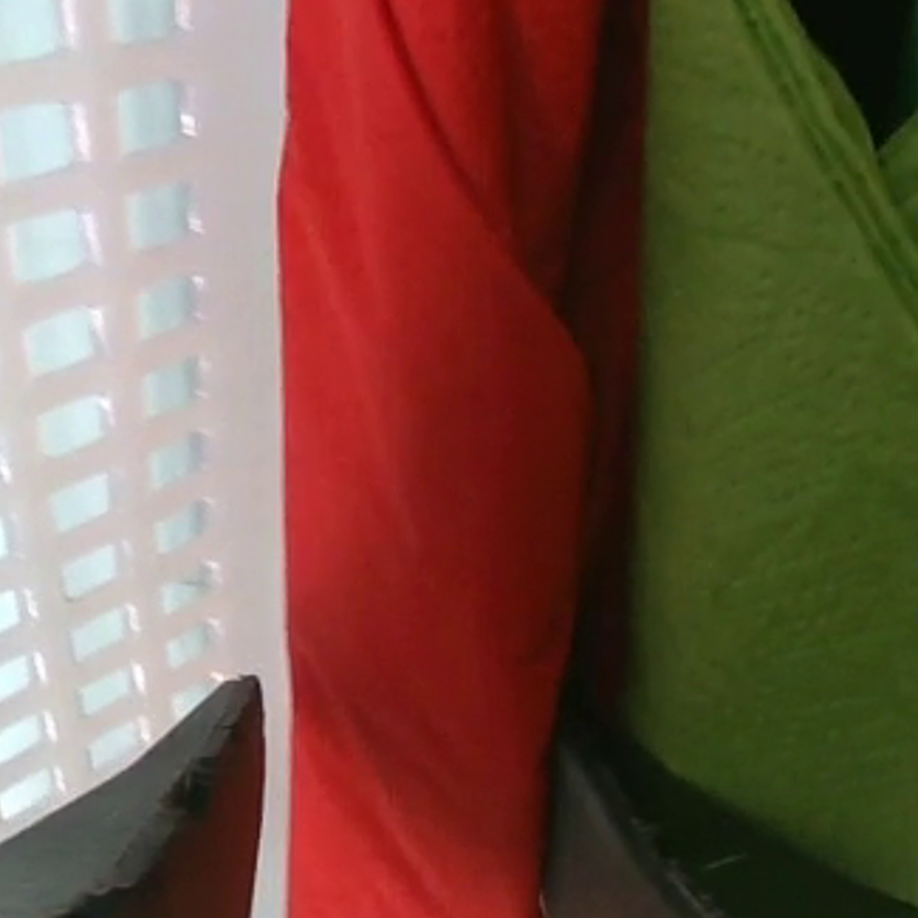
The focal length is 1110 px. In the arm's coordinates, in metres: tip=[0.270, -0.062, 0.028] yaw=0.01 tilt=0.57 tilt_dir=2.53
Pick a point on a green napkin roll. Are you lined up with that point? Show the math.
Green napkin roll: pixel (845, 456)
Spot straight below the gripper: (396, 700)
Gap right in the image ≈ 0.051 m
Gap up in the image ≈ 0.055 m
Image right, in the arm's axes = (cos(yaw), sin(yaw)) = (cos(0.01), sin(0.01)) = (1.000, 0.010)
Image up, in the arm's axes = (-sin(yaw), cos(yaw)) = (-0.010, 1.000)
Move = gap right · image right + gap up · image up = 0.051 · (1.000, 0.010) + 0.055 · (-0.010, 1.000) = (0.050, 0.056) m
Goal = tip + move = (0.270, -0.062) + (0.050, 0.056) = (0.320, -0.006) m
Distance to move = √(0.050² + 0.056²) = 0.075 m
Lined up (within 0.02 m)? 0.075 ≥ 0.02, so no
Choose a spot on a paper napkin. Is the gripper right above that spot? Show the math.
Paper napkin: pixel (422, 456)
Spot straight below the gripper: (396, 700)
Gap right in the image ≈ 0.015 m
Gap up in the image ≈ 0.049 m
Image right, in the arm's axes = (cos(yaw), sin(yaw)) = (cos(0.01), sin(0.01)) = (1.000, 0.010)
Image up, in the arm's axes = (-sin(yaw), cos(yaw)) = (-0.010, 1.000)
Move = gap right · image right + gap up · image up = 0.015 · (1.000, 0.010) + 0.049 · (-0.010, 1.000) = (0.015, 0.049) m
Goal = tip + move = (0.270, -0.062) + (0.015, 0.049) = (0.285, -0.013) m
Distance to move = √(0.015² + 0.049²) = 0.051 m
Lined up (within 0.02 m)? 0.051 ≥ 0.02, so no
